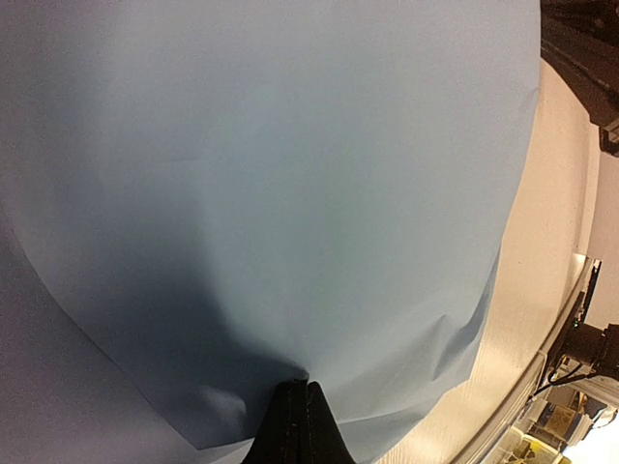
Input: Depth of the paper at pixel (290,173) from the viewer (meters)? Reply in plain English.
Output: The paper at pixel (290,173) is at a depth of 0.078 metres.
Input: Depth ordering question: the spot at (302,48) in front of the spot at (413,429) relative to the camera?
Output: yes
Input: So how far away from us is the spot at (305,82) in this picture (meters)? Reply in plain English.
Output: The camera is separated from the spot at (305,82) by 0.074 metres.
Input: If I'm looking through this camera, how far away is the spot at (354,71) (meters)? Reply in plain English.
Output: The camera is separated from the spot at (354,71) by 0.081 metres.
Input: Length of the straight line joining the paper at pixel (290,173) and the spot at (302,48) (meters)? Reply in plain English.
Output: Going straight from the paper at pixel (290,173) to the spot at (302,48) covers 0.031 metres.
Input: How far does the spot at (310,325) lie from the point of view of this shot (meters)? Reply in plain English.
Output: The depth of the spot at (310,325) is 0.092 metres.
